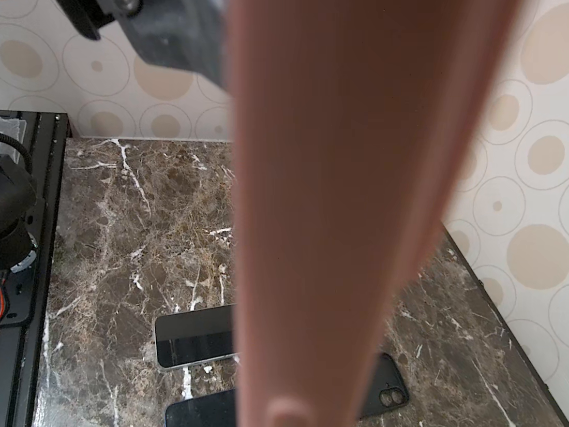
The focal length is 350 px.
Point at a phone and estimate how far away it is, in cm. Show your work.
Position in the image: (193, 336)
Edge pixels: (191, 311), (200, 362)
Span in pixels = sqrt((200 - 191)**2 + (362 - 311)**2) = 52 px
True span ~ 6.7 cm
Distance = focal length * true span / span in pixels = 350 * 6.7 / 52 = 45.1 cm
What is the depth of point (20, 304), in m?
0.430
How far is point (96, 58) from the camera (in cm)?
59.8
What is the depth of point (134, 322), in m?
0.459
